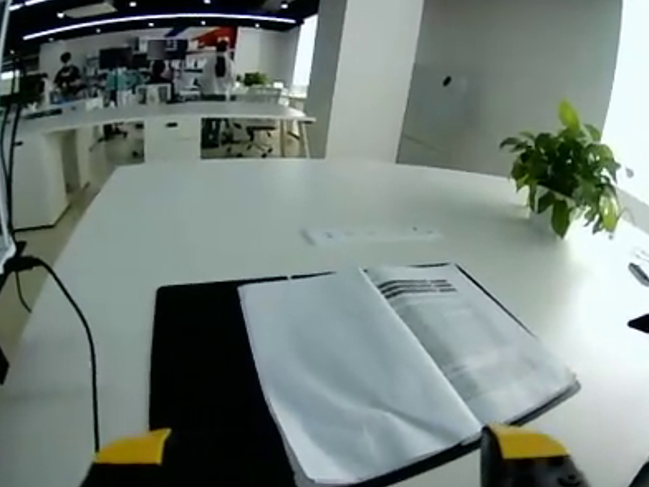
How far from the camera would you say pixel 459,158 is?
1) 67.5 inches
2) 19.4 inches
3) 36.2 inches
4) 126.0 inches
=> 4
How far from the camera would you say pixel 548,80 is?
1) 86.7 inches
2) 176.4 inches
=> 1
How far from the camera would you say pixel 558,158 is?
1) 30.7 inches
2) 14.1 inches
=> 1
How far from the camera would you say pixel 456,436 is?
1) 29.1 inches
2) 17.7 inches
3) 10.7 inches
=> 3
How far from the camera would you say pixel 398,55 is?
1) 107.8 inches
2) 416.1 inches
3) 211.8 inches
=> 1
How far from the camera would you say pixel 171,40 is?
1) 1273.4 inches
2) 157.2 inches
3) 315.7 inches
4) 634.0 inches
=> 2
